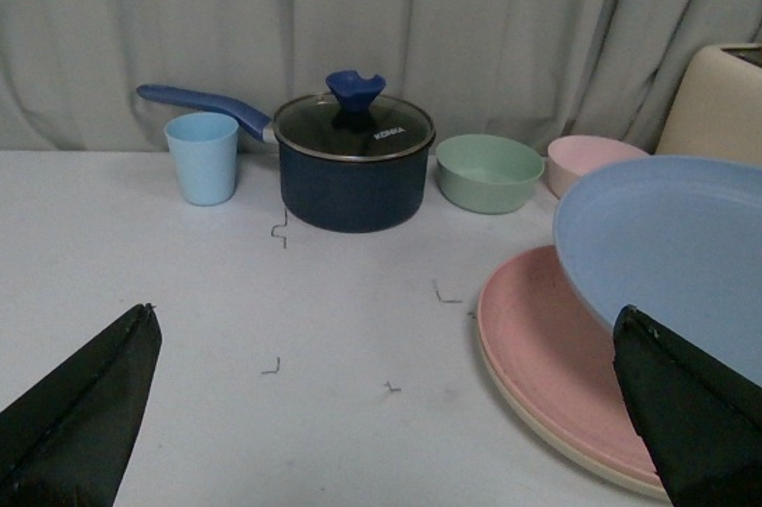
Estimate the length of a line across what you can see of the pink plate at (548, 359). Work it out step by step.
Physical size ≈ 18.1 cm
Edges: (495, 272), (640, 493)
Apparent size = √((640 - 495)² + (493 - 272)²) = 264 px
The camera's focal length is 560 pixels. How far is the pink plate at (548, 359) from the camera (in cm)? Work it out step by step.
Distance from the camera = focal length · physical size / apparent size = 560 · 18.1 / 264 = 38.4 cm
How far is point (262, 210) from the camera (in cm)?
61.2
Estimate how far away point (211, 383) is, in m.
0.41
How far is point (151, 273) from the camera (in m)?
0.51
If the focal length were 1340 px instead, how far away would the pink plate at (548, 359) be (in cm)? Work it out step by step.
Distance from the camera = focal length · physical size / apparent size = 1340 · 18.1 / 264 = 91.9 cm
